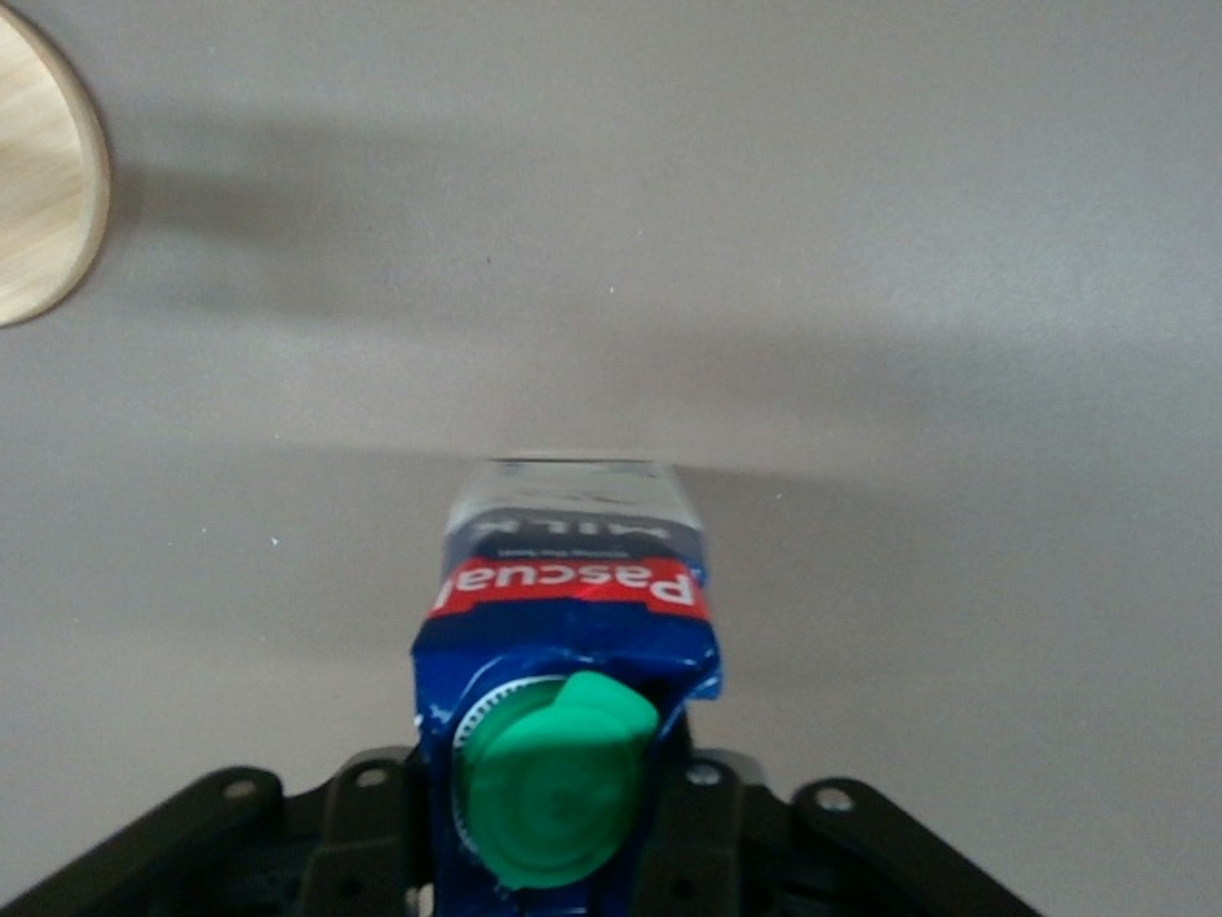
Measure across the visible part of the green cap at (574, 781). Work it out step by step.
Real size ≈ 3.0 cm
Endpoints: (451, 781), (644, 781)
Apparent size = 644 − 451 = 193 px
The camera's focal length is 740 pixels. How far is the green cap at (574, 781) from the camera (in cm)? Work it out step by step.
Depth = focal length × real size ÷ apparent size = 740 × 3.0 ÷ 193 = 11.5 cm
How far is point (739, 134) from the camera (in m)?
0.281
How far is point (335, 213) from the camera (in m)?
0.286
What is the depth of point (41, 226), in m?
0.277
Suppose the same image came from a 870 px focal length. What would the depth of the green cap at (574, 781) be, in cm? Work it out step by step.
Depth = focal length × real size ÷ apparent size = 870 × 3.0 ÷ 193 = 13.5 cm
